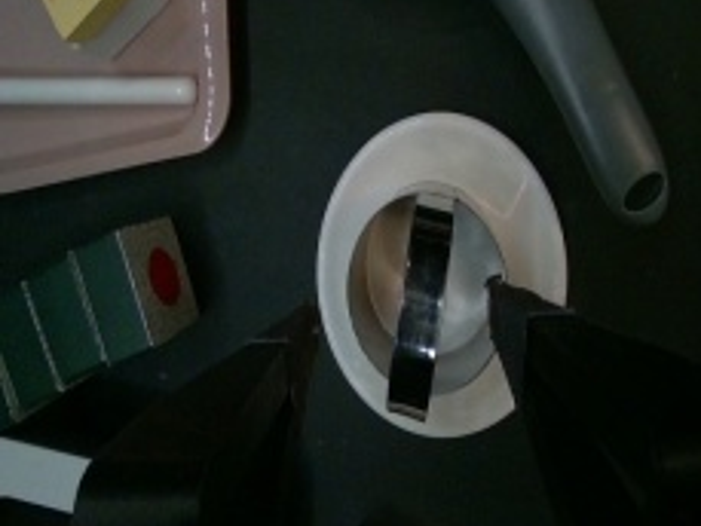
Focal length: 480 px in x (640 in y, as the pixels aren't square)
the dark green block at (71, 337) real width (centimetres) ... 2.0
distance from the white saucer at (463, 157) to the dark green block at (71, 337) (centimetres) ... 16.7
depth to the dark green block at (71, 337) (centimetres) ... 19.1
